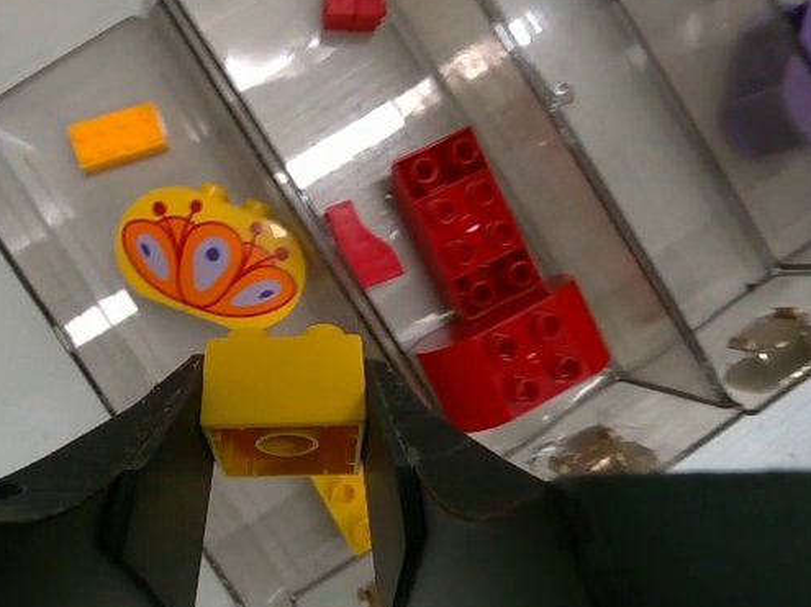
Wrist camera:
<question>How far are you from the containers at (x=28, y=79)? Measure from the fingertips.
1) 96 mm
2) 164 mm
3) 278 mm</question>
<answer>2</answer>
